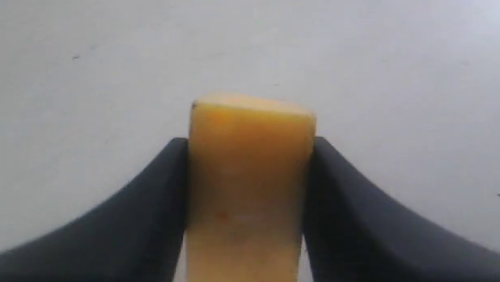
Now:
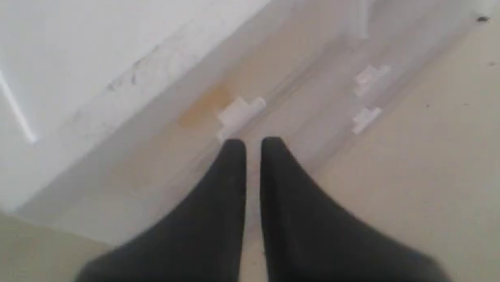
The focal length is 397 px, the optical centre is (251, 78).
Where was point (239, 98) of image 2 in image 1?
out of view
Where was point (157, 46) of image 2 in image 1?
out of view
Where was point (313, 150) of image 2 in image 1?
out of view
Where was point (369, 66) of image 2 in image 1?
out of view
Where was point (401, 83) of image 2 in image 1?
out of view
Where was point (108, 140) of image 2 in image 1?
out of view
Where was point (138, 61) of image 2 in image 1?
out of view
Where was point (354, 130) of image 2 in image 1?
out of view
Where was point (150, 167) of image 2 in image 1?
out of view
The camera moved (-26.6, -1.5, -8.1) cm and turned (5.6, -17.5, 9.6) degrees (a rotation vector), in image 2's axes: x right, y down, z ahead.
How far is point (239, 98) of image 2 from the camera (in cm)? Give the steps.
Match in image 1: out of view, so can't triangulate
Depth ≈ 21.9 cm
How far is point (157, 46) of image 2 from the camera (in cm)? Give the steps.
Match in image 1: out of view, so can't triangulate
Depth ≈ 16.8 cm
